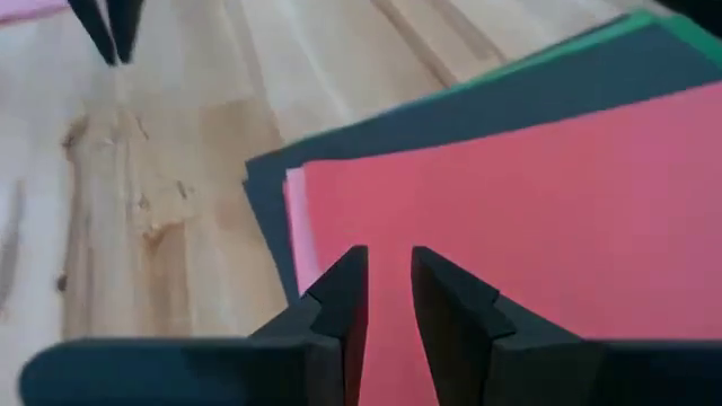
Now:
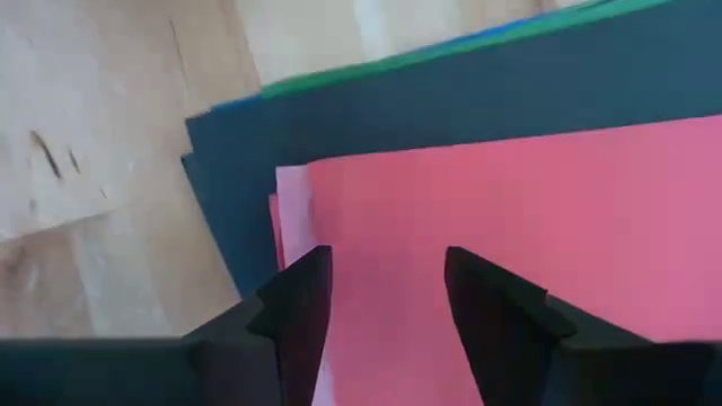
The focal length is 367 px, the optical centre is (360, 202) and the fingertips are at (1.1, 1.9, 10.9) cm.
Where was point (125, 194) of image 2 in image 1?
[213, 204]
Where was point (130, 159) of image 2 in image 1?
[217, 187]
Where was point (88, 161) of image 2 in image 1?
[198, 190]
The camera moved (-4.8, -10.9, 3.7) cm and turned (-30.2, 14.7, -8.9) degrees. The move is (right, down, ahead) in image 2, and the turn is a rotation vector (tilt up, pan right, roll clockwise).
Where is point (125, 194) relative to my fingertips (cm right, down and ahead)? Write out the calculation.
In image 1: (213, 204)
Lens distortion: small
Without the rotation = (213, 204) rotated by (30.2, -14.7, 8.9) degrees = (63, -73)
Disparity in y = -73 - 194 = -267 px
Pixels from centre = -73 - 202 = -275 px
Depth = (focal length × move down - pixels from centre × move ahead) / disparity = (367 × (-10.9) - (-275) × 3.7) / (-267) = (-4000.3 - (-1017.5)) / (-267) = -2982.8 / (-267) = 11.2 cm
Right of the camera = (x - centre x) × depth / focal length = (125 - 360) × 11.2 / 367 = -7.2 cm
Down from the camera = (y - centre y) × depth / focal length = (194 - 202) × 11.2 / 367 = -0.2 cm
From the fingertips = (right, down, depth) - fingertips = (-7.2, -0.2, 11.2) - (1.1, 1.9, 10.9) = (-8.3, -2.1, 0.3) cm
Between the fingers? no
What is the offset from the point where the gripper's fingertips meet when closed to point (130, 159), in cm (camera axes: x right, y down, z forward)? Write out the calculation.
In image 1: (217, 187)
Lens distortion: small
Without the rotation = (217, 187) rotated by (30.2, -14.7, 8.9) degrees = (65, -101)
Disparity in y = -101 - 159 = -260 px
Pixels from centre = -101 - 202 = -303 px
Depth = (focal length × move down - pixels from centre × move ahead) / disparity = (367 × (-10.9) - (-303) × 3.7) / (-260) = (-4000.3 - (-1121.1)) / (-260) = -2879.2 / (-260) = 11.1 cm
Right of the camera = (x - centre x) × depth / focal length = (130 - 360) × 11.1 / 367 = -7.0 cm
Down from the camera = (y - centre y) × depth / focal length = (159 - 202) × 11.1 / 367 = -1.3 cm
From the fingertips = (right, down, depth) - fingertips = (-7.0, -1.3, 11.1) - (1.1, 1.9, 10.9) = (-8.1, -3.2, 0.2) cm
Between the fingers? no
